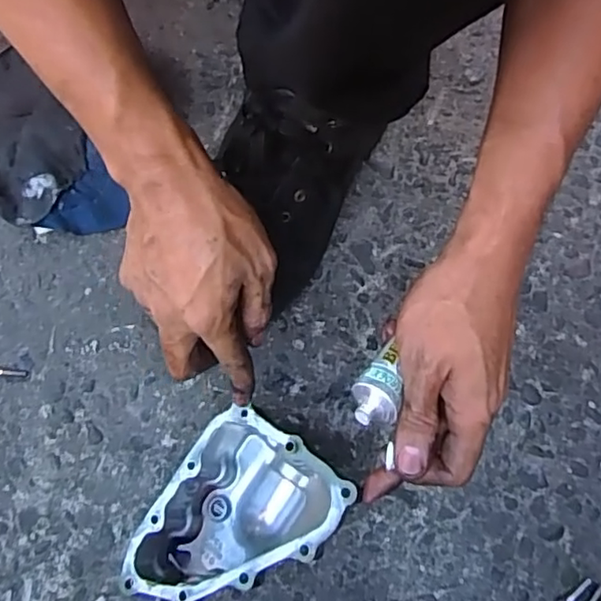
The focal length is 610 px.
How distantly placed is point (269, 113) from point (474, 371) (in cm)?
20.3

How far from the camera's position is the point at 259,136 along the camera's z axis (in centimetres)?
38.2

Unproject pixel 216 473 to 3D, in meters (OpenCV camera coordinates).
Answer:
(-0.062, 0.128, 0.458)

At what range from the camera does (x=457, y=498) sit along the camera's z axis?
0.480 meters

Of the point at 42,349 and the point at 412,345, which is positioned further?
the point at 42,349

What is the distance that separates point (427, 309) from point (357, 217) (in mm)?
190

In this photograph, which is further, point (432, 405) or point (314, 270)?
point (314, 270)

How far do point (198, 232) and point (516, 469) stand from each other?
314mm

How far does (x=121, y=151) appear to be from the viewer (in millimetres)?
326

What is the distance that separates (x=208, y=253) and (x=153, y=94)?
0.091m

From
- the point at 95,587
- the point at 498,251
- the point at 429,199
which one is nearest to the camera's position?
the point at 498,251

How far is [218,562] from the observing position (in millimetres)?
451

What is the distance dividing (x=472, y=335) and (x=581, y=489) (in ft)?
0.761

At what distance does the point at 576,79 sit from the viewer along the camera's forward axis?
301 mm

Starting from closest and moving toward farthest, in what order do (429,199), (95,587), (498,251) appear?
(498,251) → (95,587) → (429,199)

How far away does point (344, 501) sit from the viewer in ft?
1.269

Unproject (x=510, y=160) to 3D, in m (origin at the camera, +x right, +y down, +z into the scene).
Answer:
(0.110, -0.073, 0.321)

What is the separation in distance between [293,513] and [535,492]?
186mm

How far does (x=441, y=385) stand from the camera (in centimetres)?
34.3

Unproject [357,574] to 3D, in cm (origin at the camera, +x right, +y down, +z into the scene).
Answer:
(4.2, 20.4, 47.0)

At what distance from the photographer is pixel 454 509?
47.9 cm

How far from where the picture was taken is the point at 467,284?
335mm
